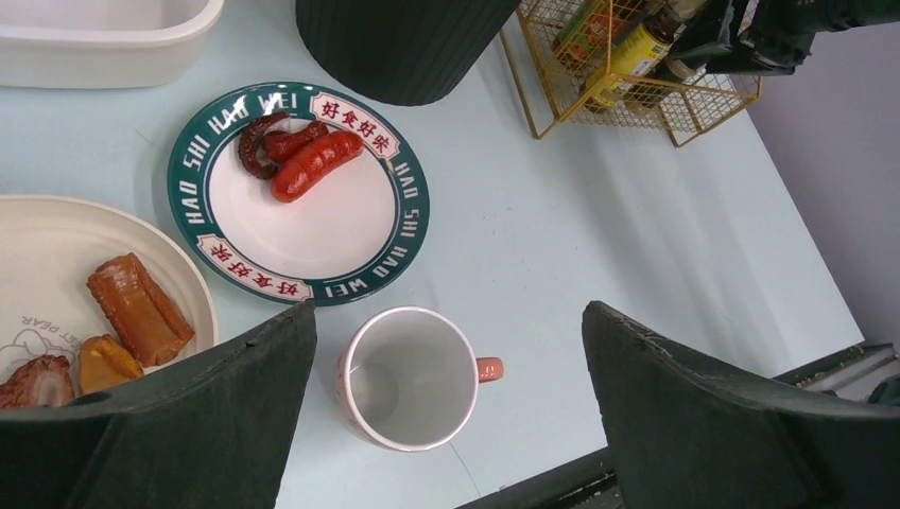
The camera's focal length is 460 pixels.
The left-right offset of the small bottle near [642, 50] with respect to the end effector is 192 mm to the right.
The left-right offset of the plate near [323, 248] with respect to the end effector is 104 mm to the left.
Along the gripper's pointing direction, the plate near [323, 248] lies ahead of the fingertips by 161 mm.
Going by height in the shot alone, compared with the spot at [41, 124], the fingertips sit lower.
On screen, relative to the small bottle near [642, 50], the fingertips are lower.
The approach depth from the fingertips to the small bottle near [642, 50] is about 368 mm.
